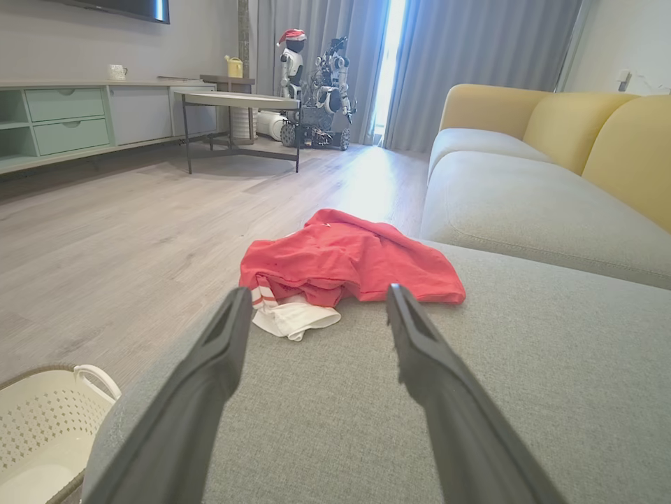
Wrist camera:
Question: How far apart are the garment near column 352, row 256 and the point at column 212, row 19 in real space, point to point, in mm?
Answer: 3404 mm

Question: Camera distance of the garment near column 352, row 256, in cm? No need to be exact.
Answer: 36 cm

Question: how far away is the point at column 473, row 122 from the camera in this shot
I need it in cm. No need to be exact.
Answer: 279 cm

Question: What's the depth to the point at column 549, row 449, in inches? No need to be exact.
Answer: 9 in

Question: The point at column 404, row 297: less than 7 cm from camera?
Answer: no

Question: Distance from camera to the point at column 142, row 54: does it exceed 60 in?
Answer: yes

